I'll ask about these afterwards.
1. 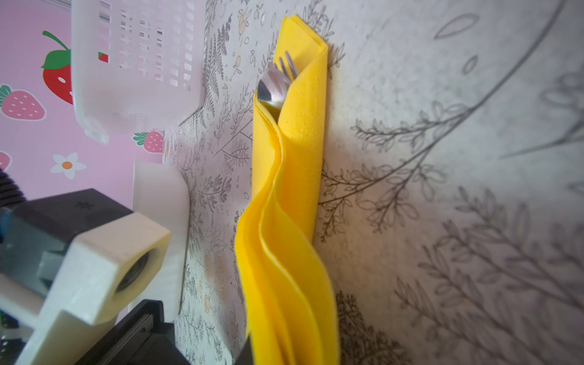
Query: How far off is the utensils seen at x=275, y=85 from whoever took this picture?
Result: Approx. 9.6 centimeters.
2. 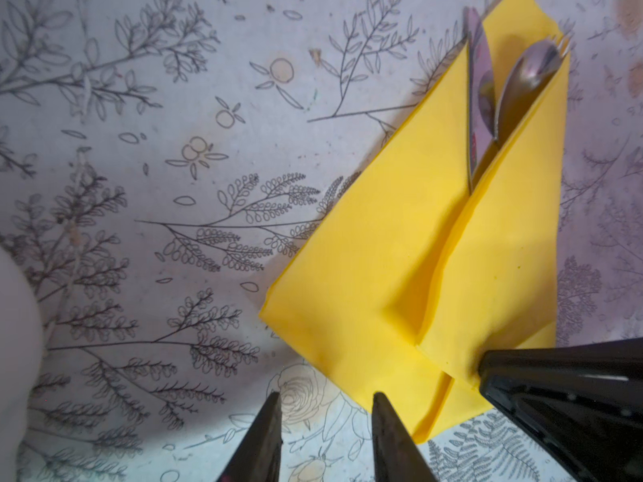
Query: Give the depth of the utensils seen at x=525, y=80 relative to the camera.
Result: Approx. 12.6 centimeters.
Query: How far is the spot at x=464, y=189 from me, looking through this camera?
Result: Approx. 12.9 centimeters.
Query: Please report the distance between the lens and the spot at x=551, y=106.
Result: Approx. 12.8 centimeters.
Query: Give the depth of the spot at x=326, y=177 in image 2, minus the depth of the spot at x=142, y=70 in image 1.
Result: -8.4 centimeters.
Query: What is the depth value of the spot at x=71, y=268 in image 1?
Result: Approx. 7.3 centimeters.
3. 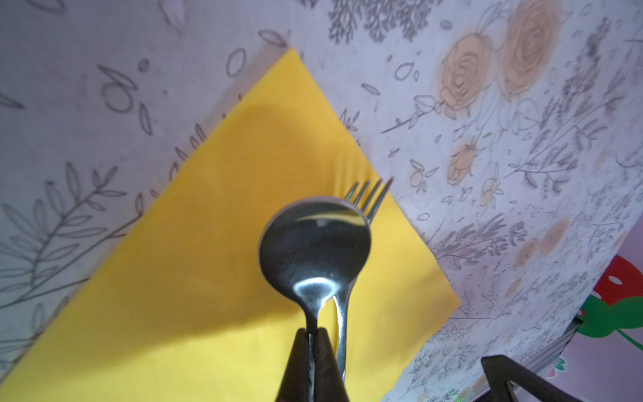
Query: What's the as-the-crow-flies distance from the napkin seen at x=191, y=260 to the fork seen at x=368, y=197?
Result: Approx. 7.1 centimeters.
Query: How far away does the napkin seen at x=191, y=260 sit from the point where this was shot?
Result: Approx. 7.6 centimeters.
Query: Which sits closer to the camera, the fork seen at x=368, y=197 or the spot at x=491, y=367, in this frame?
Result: The fork seen at x=368, y=197.
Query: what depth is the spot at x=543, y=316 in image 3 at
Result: Approx. 29.7 centimeters.
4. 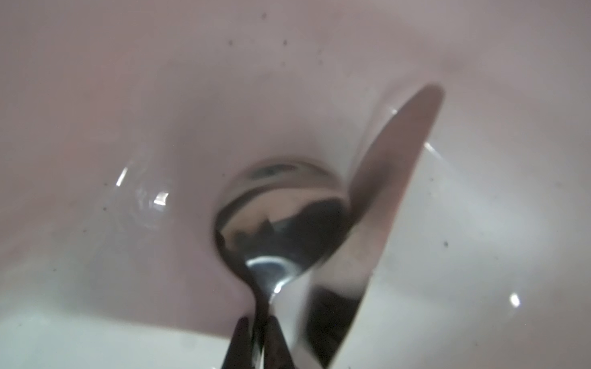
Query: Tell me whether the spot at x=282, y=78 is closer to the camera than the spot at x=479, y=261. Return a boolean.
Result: True
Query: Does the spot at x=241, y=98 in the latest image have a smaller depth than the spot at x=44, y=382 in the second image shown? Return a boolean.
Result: True
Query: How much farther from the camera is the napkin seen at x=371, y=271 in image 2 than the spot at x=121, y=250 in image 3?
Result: 5.2 centimeters.
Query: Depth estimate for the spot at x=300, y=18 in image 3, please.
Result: Approx. 6.4 centimeters.
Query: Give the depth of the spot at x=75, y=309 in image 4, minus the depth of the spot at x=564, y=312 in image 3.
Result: -25.3 centimeters.
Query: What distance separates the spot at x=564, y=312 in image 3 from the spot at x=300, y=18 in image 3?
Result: Approx. 50.4 centimeters.
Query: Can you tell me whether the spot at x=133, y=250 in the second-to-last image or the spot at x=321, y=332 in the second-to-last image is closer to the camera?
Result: The spot at x=133, y=250 in the second-to-last image.
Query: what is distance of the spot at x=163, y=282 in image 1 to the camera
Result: Approx. 28.7 centimeters.
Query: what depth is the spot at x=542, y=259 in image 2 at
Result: Approx. 13.8 centimeters.
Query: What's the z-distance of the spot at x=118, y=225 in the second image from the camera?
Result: Approx. 9.1 centimeters.
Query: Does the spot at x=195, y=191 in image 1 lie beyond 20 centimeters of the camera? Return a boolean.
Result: True
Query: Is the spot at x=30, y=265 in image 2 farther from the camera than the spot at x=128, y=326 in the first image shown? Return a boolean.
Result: False
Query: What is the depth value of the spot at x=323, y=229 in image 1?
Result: Approx. 8.9 centimeters.
